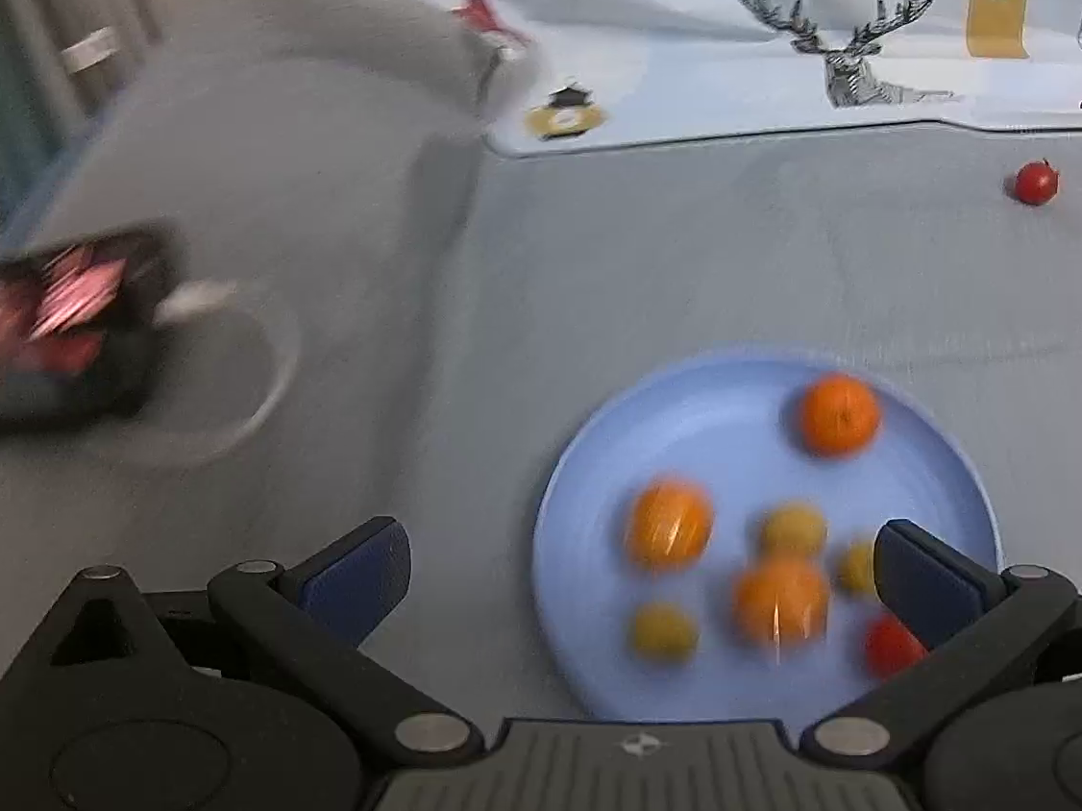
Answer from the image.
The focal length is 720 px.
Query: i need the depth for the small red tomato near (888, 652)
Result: The camera is 25.1 cm from the small red tomato near (888, 652).
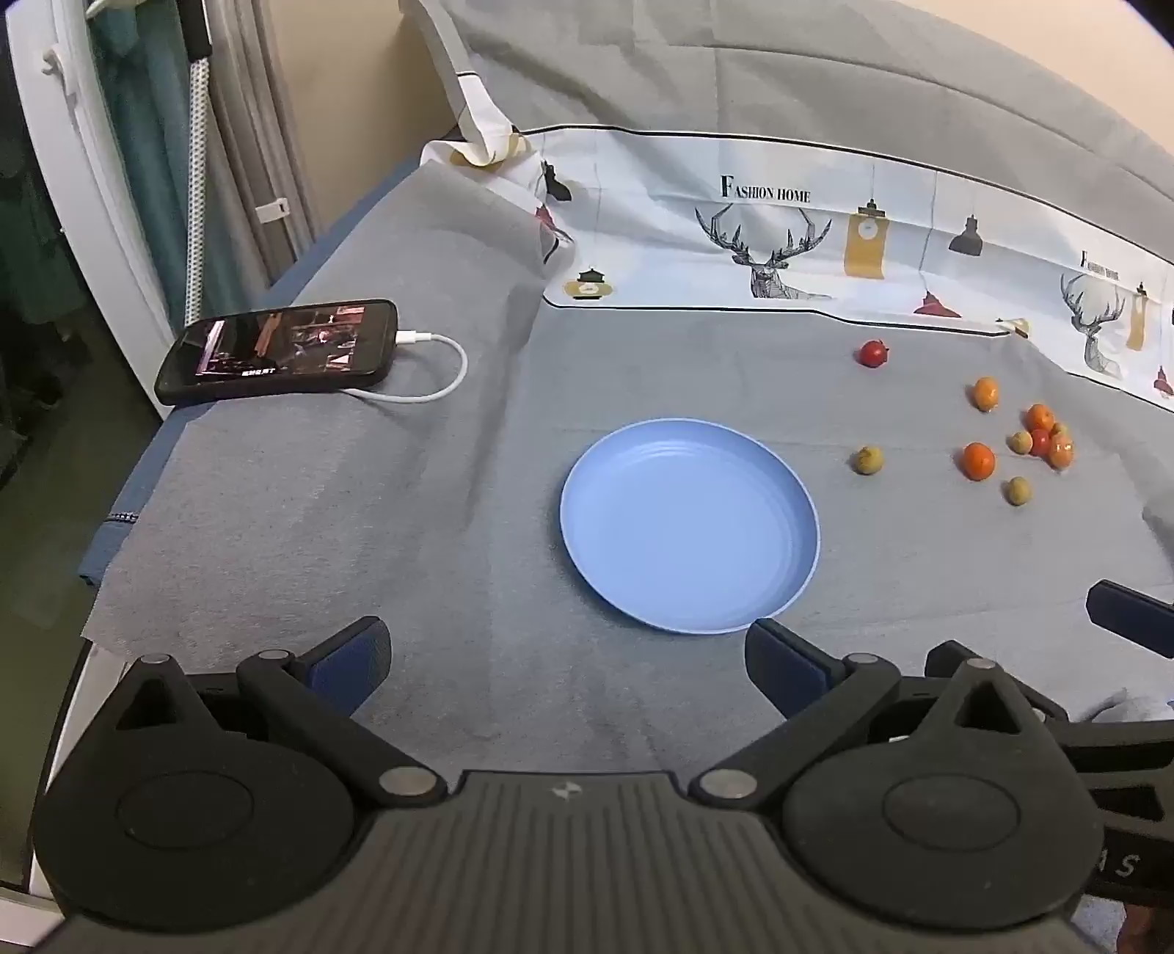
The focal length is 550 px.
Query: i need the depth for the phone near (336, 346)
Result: The camera is 30.2 cm from the phone near (336, 346).
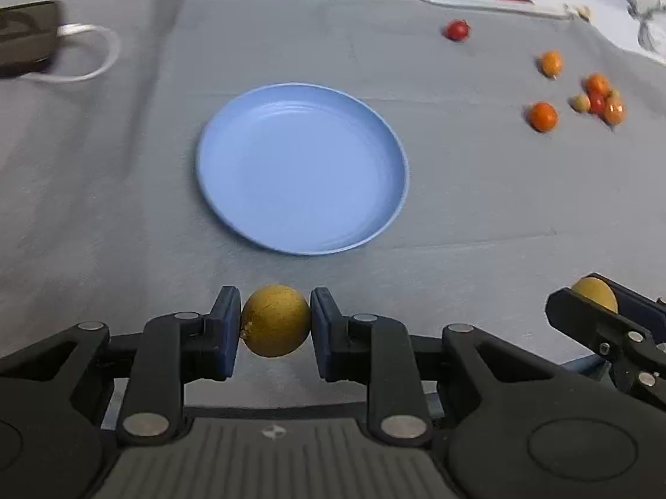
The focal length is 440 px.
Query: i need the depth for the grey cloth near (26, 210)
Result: The camera is 25.0 cm from the grey cloth near (26, 210).
